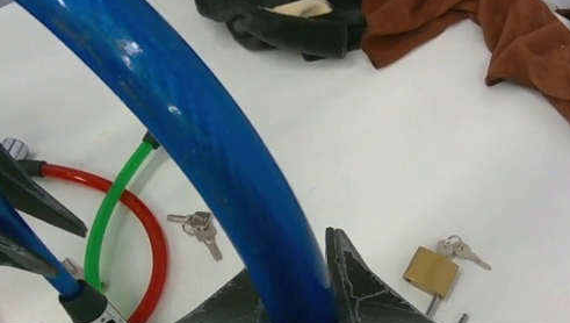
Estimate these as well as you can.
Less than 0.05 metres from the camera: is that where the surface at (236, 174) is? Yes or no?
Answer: no
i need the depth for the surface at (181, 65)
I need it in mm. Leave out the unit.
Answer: 75
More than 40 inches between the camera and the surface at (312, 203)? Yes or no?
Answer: no
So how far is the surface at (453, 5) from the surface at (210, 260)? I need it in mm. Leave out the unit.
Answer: 392
